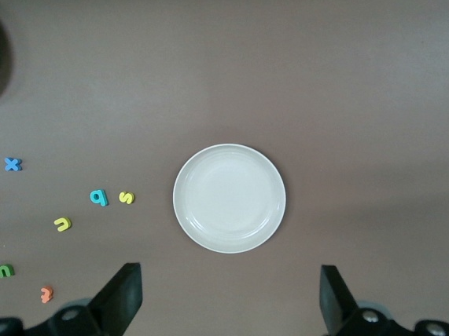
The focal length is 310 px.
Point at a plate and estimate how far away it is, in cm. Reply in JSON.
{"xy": [230, 195], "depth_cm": 55.5}
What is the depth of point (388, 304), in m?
0.58
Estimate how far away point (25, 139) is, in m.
0.56
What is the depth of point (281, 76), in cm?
52.8
